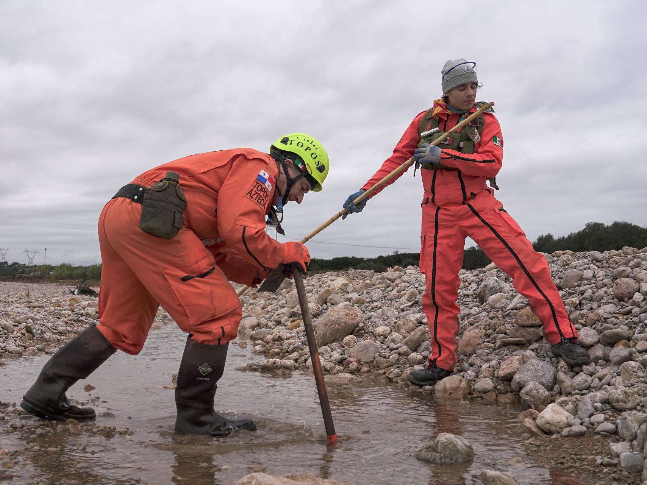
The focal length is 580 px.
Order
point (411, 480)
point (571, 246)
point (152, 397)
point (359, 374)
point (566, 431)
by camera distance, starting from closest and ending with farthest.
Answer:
point (411, 480) → point (566, 431) → point (152, 397) → point (359, 374) → point (571, 246)

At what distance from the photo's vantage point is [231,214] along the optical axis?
3.22 m

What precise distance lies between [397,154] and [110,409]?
3.09m

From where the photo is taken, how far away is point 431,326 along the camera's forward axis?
4853 millimetres

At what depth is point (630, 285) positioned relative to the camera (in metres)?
5.25

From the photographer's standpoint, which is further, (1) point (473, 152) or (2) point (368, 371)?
(2) point (368, 371)

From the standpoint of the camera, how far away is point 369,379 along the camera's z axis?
545cm

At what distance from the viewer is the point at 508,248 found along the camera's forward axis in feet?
14.4

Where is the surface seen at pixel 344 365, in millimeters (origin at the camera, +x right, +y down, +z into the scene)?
(216, 1267, 5938)

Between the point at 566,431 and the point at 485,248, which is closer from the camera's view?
the point at 566,431

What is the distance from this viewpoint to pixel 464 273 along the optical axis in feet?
29.0

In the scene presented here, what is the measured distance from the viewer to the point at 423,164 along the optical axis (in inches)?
188

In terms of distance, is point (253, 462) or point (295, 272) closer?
point (253, 462)

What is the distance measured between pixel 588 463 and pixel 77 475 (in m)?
2.48

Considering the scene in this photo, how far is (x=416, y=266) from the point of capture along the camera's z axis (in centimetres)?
1359

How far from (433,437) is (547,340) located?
179 cm

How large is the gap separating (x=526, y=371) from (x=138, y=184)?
313 centimetres

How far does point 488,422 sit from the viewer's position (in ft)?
12.6

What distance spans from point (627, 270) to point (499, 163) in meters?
2.26

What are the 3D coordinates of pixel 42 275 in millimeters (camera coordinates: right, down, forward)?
(-13885, 1651, 29047)

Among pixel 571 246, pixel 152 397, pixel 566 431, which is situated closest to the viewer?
pixel 566 431

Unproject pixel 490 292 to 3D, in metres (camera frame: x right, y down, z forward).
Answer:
(1.89, 0.57, 6.51)

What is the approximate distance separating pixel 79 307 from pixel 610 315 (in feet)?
30.0
